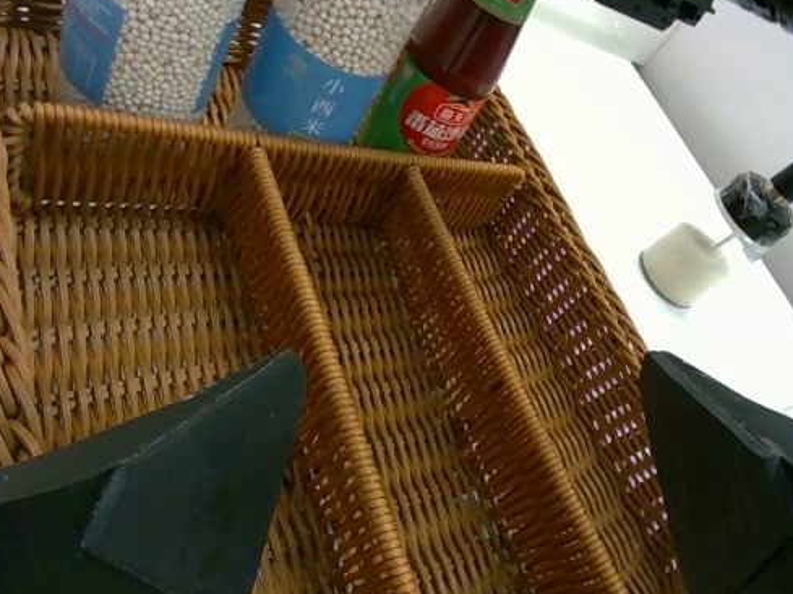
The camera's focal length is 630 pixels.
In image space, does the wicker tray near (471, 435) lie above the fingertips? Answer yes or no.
No

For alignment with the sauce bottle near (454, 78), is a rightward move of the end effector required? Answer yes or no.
No

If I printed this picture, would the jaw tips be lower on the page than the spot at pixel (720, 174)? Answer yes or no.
Yes

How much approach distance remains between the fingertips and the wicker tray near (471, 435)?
~6.1 centimeters

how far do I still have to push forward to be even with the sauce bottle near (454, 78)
~20.2 centimeters

